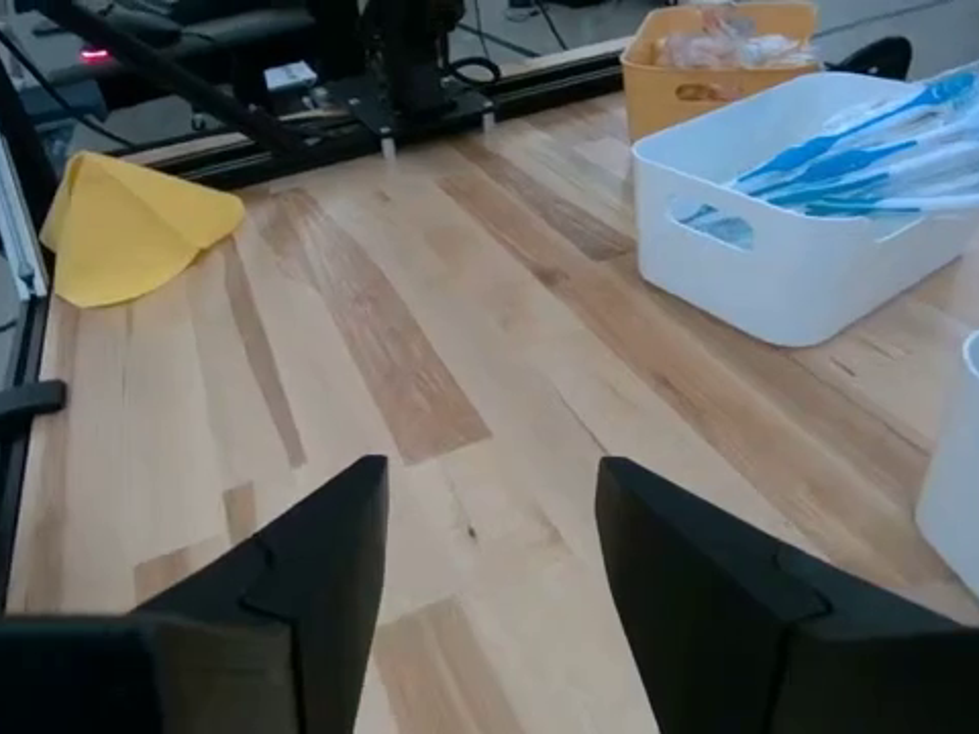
Taken left-right from the claw, the toothbrush @ (908,204) is located 24.1 cm right.
Along the tool axis, the toothbrush @ (908,204) sits beyond the tool tip by 26.0 cm.
To be aimed dead at the toothbrush @ (908,204), I should move in my camera view up.
